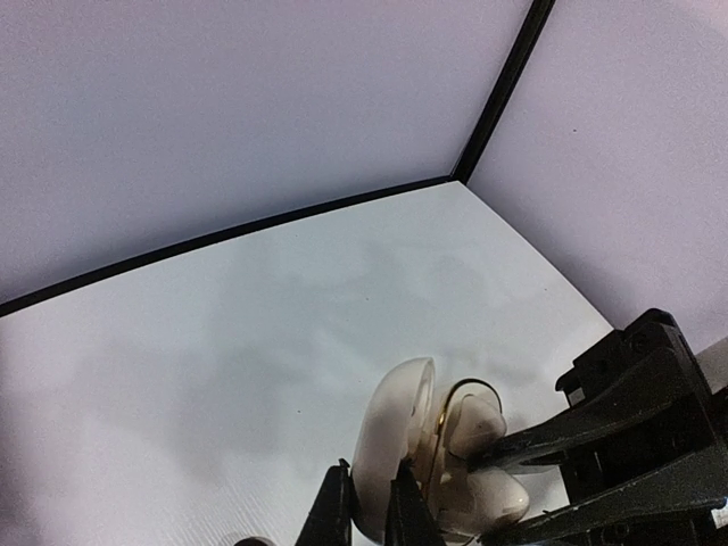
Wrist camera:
From the camera's viewpoint, the farther of the spot at pixel (638, 339) and the spot at pixel (96, 156) is the spot at pixel (96, 156).
From the camera's viewpoint, the farther of the spot at pixel (618, 271) and the spot at pixel (526, 162) is the spot at pixel (526, 162).
As the crow flies, the spot at pixel (115, 164) to the spot at pixel (618, 271) is 836 millimetres.
